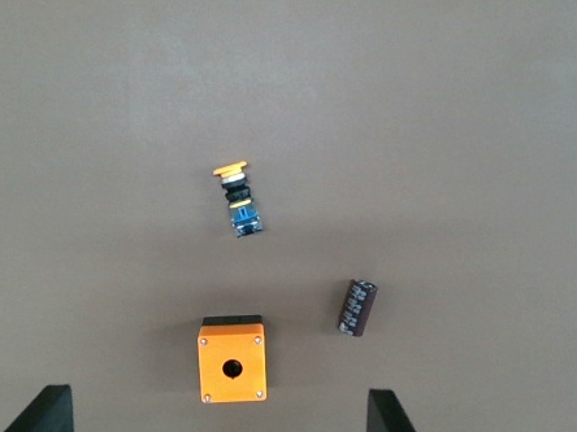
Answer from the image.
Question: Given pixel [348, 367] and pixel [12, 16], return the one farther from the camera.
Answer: pixel [348, 367]

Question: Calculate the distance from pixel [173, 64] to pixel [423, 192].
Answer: 318 mm

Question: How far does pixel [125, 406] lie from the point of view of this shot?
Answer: 605 mm

